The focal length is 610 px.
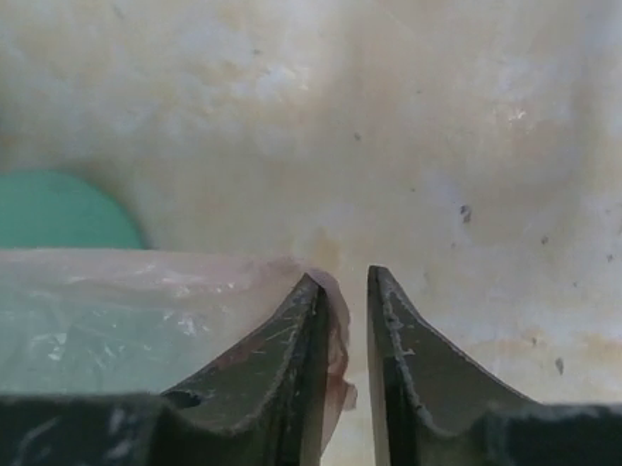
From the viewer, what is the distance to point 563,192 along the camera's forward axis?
0.176m

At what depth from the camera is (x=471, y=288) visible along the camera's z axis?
198mm

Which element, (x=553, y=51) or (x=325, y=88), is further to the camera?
(x=325, y=88)

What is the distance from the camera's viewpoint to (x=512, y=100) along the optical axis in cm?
17.6

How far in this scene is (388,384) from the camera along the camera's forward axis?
85 millimetres

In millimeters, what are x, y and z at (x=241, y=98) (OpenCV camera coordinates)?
(-25, -49, 223)

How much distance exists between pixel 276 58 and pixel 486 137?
3.11 inches

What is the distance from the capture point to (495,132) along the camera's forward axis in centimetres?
18.1

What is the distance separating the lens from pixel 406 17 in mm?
186

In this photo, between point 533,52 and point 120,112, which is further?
point 120,112

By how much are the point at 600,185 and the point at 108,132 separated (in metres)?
0.192

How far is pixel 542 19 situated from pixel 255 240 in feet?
0.421

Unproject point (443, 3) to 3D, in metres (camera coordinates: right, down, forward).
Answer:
(0.040, -0.070, 0.179)

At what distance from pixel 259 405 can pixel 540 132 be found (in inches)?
5.35

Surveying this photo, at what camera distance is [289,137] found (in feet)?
0.714

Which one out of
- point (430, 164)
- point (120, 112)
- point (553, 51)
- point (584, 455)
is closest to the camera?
point (584, 455)

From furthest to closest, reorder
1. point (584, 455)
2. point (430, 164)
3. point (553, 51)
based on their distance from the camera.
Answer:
point (430, 164)
point (553, 51)
point (584, 455)

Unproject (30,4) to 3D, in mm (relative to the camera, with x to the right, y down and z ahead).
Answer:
(-119, -97, 264)

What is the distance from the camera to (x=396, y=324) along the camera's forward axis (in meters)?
0.107

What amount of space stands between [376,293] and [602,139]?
0.088m

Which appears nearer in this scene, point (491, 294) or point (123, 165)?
point (491, 294)

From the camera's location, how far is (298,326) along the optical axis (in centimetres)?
10.5

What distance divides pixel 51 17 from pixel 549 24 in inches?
7.93
